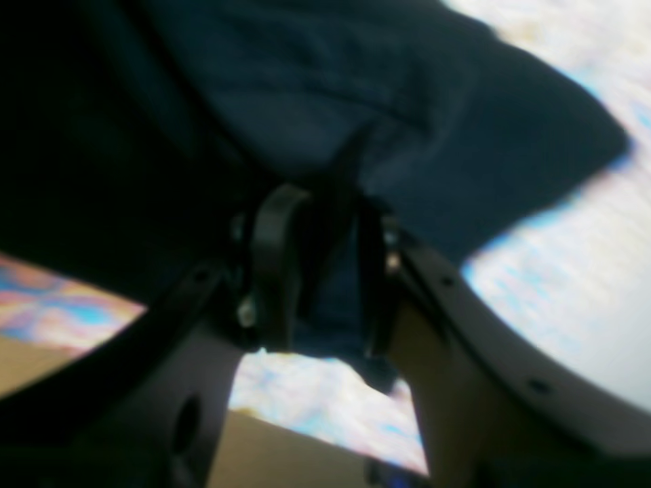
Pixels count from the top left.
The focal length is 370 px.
### Check if the spot at <432, 188> is closer to camera than the spot at <180, 45>.
No

### What is the Euclidean distance between the spot at <180, 45> and the spot at <239, 26>?
24 mm

### What depth would a depth sensor at the camera report for the spot at <52, 324>?
Maybe 176 mm.

### The spot at <493, 234> is how far from the spot at <147, 106>?
Estimated: 178 mm.

### What's the distance to the spot at <45, 203> from the camera position?
145 mm from the camera.

### Which sits in front relative to the camera, the spot at <493, 234> or the spot at <147, 106>?
I'd say the spot at <147, 106>.

### Please tell me the depth of the spot at <239, 26> as seen from the camera.
Estimated at 144 mm.

